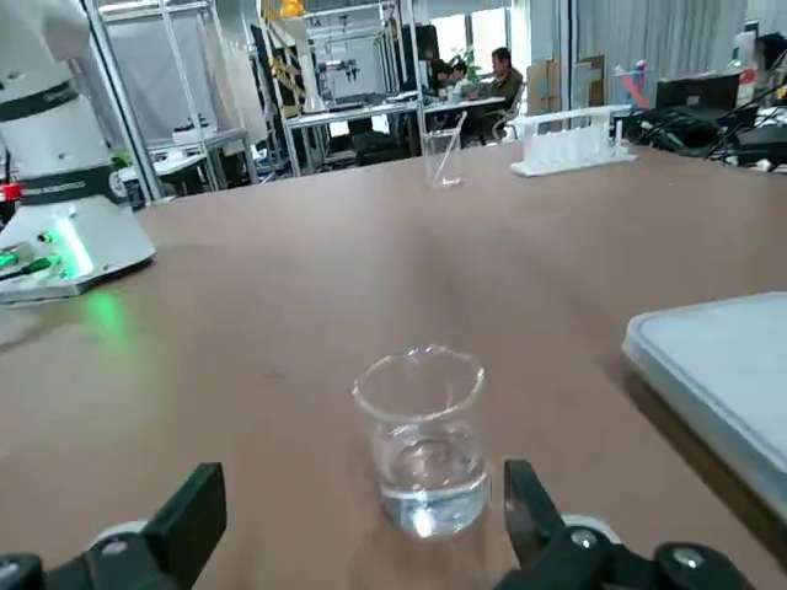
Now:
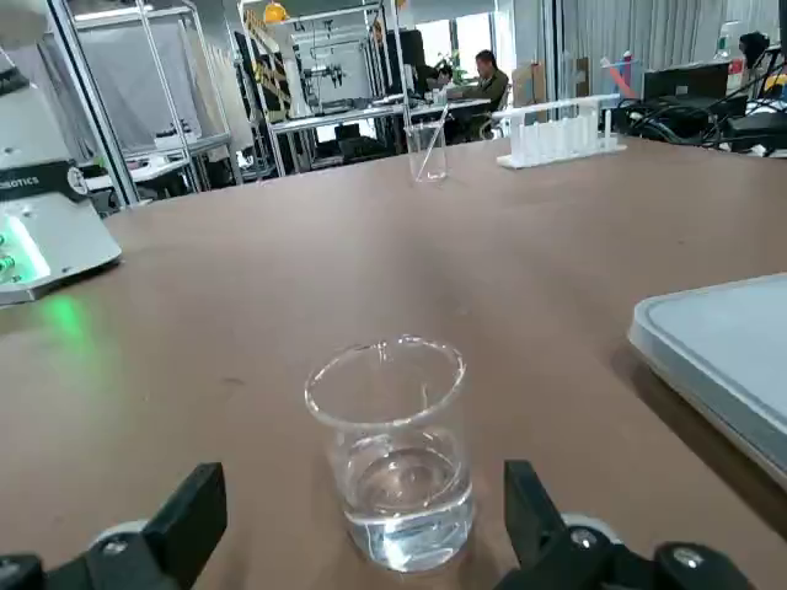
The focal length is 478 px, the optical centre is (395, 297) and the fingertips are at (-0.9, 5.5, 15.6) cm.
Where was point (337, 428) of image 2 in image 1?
[377, 419]
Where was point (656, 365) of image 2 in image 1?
[647, 377]
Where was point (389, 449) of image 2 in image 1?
[417, 438]
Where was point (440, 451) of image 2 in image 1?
[459, 442]
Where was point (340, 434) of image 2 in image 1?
[379, 424]
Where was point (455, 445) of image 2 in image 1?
[472, 437]
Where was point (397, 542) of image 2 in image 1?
[423, 513]
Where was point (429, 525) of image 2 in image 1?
[450, 500]
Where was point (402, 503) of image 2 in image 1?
[428, 482]
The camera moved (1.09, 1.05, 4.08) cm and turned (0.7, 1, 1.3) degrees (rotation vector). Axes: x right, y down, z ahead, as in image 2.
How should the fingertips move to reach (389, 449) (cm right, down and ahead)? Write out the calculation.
Match in image 1: (417, 438)
Lens distortion: small
With the camera's turn undone = (417, 438) rotated by (-0.7, -1, -1.3) degrees = (412, 444)
Parallax in x = 412 - 389 = 23 px
Pixels from centre = 412 - 395 = 17 px
Depth = (focal length × move right - pixels from centre × move ahead) / parallax = (478 × 1.09 - 17 × 4.08) / 23 = (521.02 - 69.36) / 23 = 451.66 / 23 = 19.6 cm
Right of the camera = (x - centre x) × depth / focal length = (389 - 395) × 19.6 / 478 = -0.2 cm
Down from the camera = (y - centre y) × depth / focal length = (449 - 297) × 19.6 / 478 = 6.2 cm
From the fingertips = (right, down, depth) - fingertips = (-0.2, 6.2, 19.6) - (-0.9, 5.5, 15.6) = (0.7, 0.7, 4.0) cm
Between the fingers? no
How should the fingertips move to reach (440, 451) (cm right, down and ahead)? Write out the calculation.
Match in image 1: (459, 442)
Lens distortion: small
With the camera's turn undone = (459, 442) rotated by (-0.7, -1, -1.3) degrees = (454, 447)
Parallax in x = 454 - 440 = 14 px
Pixels from centre = 454 - 395 = 59 px
Depth = (focal length × move right - pixels from centre × move ahead) / parallax = (478 × 1.09 - 59 × 4.08) / 14 = (521.02 - 240.72) / 14 = 280.3 / 14 = 20.0 cm
Right of the camera = (x - centre x) × depth / focal length = (440 - 395) × 20.0 / 478 = 1.9 cm
Down from the camera = (y - centre y) × depth / focal length = (451 - 297) × 20.0 / 478 = 6.4 cm
From the fingertips = (right, down, depth) - fingertips = (1.9, 6.4, 20.0) - (-0.9, 5.5, 15.6) = (2.8, 0.9, 4.4) cm
Between the fingers? no
